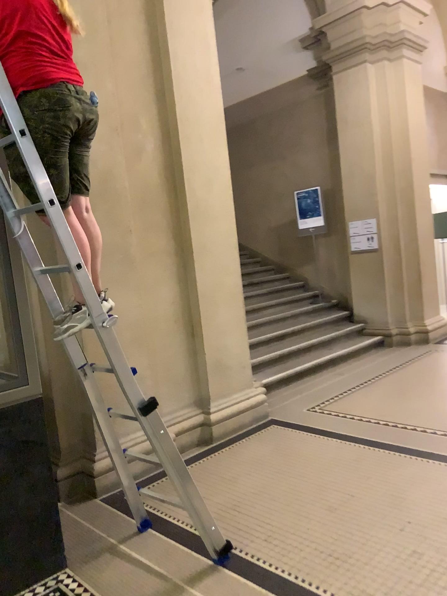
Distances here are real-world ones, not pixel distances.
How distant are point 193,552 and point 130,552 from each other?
35cm

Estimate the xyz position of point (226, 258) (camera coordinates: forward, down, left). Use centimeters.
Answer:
(437, -33, -1)

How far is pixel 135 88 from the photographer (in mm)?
3865

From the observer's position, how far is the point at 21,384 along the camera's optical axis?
99.4 inches

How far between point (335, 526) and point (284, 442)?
1.25 metres

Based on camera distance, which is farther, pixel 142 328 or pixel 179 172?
pixel 179 172

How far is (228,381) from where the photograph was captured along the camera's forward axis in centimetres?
441

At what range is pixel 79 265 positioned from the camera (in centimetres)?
215

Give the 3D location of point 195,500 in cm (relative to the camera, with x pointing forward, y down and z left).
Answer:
(239, 99, 14)

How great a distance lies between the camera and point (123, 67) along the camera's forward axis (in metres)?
3.77

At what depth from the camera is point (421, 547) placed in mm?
2428

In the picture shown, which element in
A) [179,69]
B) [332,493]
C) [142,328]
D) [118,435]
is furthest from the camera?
[179,69]

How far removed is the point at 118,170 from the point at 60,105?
5.86ft

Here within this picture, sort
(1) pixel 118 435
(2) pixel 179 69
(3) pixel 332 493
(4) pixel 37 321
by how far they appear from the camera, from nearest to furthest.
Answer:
(4) pixel 37 321 < (3) pixel 332 493 < (1) pixel 118 435 < (2) pixel 179 69

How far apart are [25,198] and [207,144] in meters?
2.30

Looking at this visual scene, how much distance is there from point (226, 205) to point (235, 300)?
33.6 inches

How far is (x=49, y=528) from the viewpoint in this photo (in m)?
2.57

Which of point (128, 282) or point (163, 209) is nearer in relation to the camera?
point (128, 282)

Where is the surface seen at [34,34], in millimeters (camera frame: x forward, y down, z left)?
(1927, -1017, 737)

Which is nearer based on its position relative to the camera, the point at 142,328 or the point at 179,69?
the point at 142,328

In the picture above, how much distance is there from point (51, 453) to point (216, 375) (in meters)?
1.94

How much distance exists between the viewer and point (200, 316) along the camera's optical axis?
4211 mm

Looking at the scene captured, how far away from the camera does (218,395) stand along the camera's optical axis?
14.2 ft
